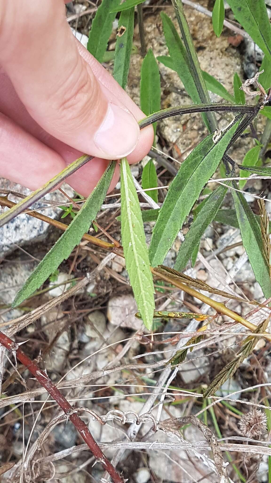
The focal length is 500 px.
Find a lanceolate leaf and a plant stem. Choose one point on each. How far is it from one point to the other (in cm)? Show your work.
Lanceolate leaf: at (136, 246), depth ~ 12.5 cm
Plant stem: at (197, 109), depth ~ 13.6 cm
Offset in the image plane ~ 4.1 cm
Depth offset = 13.6 - 12.5 = 1.1 cm
Distance = sqrt(offset in the image plane**2 + depth offset**2) = sqrt(4.1**2 + 1.1**2) = 4.2 cm
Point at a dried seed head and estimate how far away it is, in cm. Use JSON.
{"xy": [253, 423], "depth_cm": 18.8}
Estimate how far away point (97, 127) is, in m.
0.156
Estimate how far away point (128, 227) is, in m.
0.126
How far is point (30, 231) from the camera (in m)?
0.223
